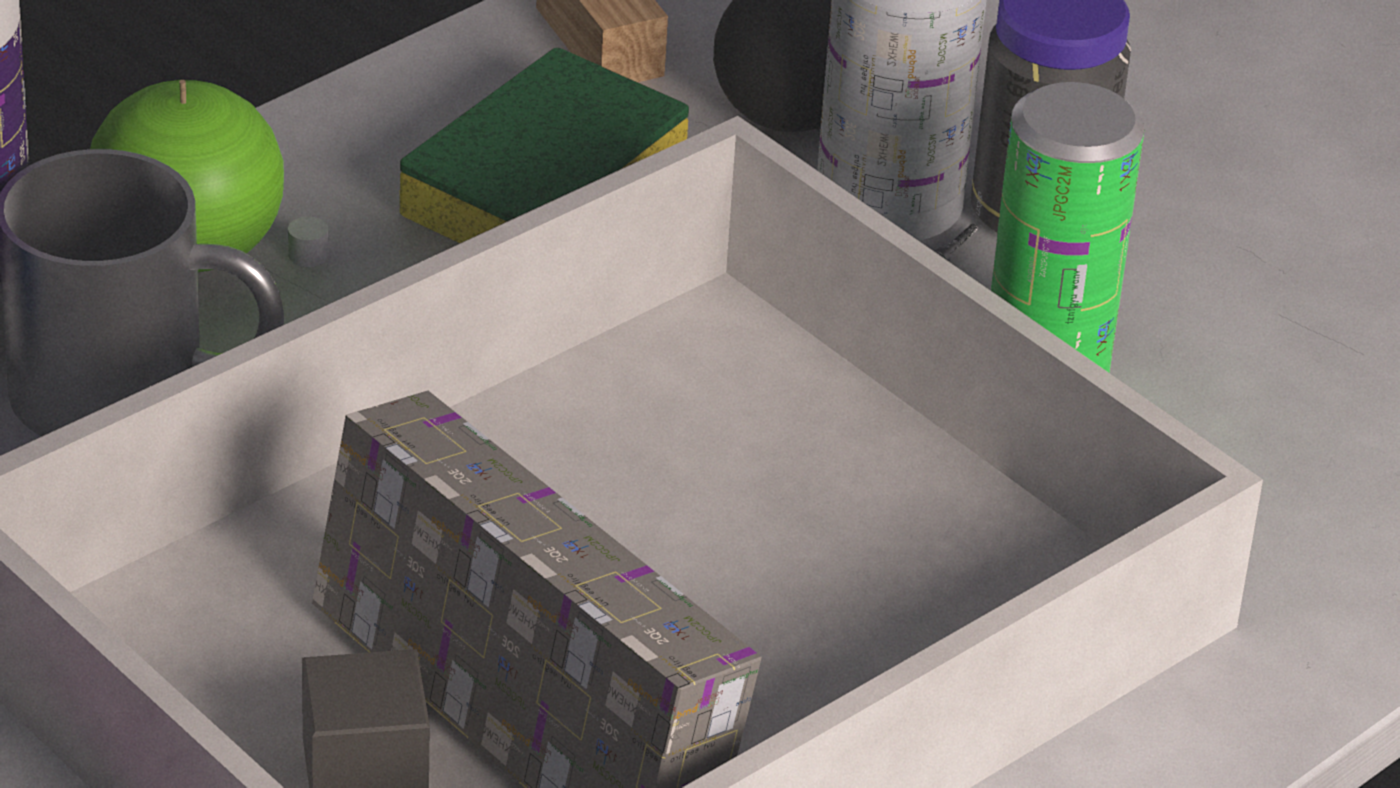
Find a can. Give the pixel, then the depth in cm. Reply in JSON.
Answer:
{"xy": [1069, 212], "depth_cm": 166.3}

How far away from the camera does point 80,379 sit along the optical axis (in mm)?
1659

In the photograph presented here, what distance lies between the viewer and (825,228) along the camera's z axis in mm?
1722

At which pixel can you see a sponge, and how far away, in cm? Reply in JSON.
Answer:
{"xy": [535, 145], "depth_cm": 180.9}

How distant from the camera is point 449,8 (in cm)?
341.4

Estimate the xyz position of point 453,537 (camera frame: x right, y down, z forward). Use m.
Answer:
(-0.090, 0.052, 1.523)

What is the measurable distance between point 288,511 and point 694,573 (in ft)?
0.534

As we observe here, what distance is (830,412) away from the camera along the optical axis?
1719 mm

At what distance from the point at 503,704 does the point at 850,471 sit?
0.227 metres

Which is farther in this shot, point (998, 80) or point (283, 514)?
point (998, 80)

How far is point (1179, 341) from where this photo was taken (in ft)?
5.818

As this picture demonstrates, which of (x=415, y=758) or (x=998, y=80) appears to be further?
(x=998, y=80)

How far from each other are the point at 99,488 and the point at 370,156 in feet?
1.002

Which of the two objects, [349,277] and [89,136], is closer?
[349,277]

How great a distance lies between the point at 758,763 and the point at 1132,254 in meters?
0.448

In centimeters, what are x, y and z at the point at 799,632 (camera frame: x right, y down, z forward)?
(3.8, 9.2, 161.2)

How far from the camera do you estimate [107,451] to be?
62.27 inches

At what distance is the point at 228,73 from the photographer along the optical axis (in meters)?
3.325

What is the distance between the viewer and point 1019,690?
1.542 m
